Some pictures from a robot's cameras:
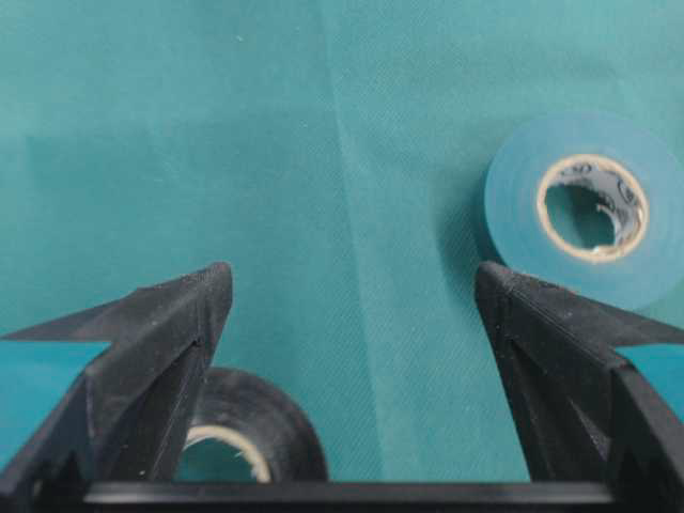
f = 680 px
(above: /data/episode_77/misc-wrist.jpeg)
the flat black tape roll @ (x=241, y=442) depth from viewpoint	196mm
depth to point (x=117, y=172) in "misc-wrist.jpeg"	239mm
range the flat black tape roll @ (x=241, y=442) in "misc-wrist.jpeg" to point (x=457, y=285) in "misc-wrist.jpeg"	89mm
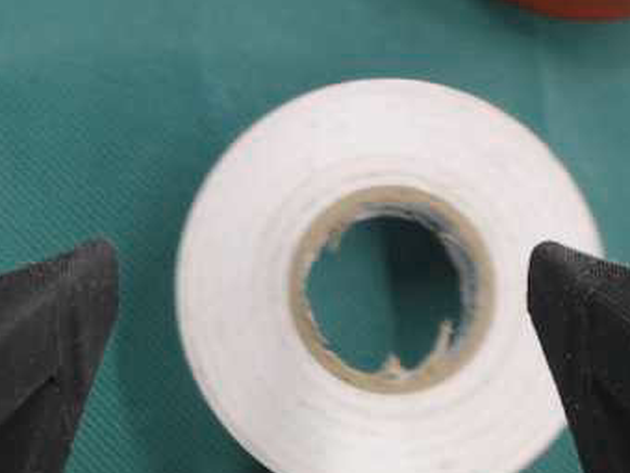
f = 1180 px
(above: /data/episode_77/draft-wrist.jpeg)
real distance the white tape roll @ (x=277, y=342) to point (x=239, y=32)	65mm
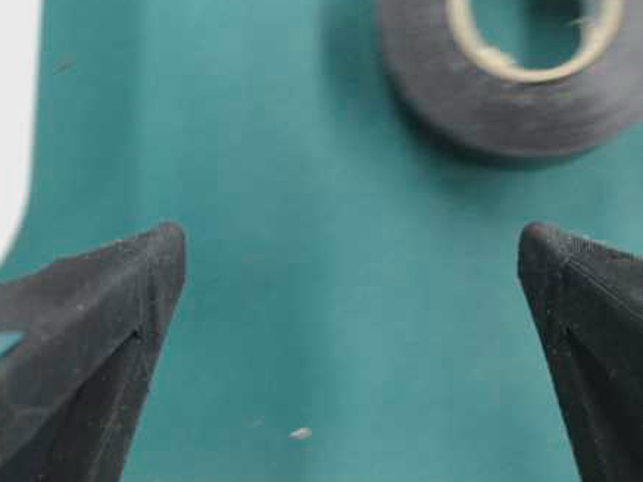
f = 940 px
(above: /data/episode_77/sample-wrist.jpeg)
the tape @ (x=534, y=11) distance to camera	223mm
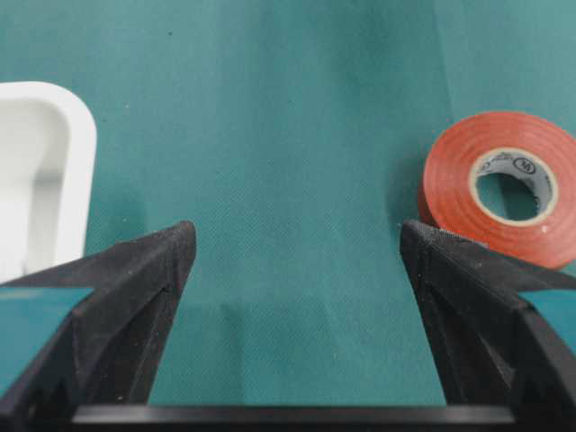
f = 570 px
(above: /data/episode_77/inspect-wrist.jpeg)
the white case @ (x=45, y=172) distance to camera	265mm
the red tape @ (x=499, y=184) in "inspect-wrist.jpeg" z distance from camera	256mm
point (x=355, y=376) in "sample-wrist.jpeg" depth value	217mm
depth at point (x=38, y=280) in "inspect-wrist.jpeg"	112mm
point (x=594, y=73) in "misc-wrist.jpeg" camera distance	259mm
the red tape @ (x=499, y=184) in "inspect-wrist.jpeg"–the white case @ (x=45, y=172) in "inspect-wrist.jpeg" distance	207mm
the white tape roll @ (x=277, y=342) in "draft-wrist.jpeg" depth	206mm
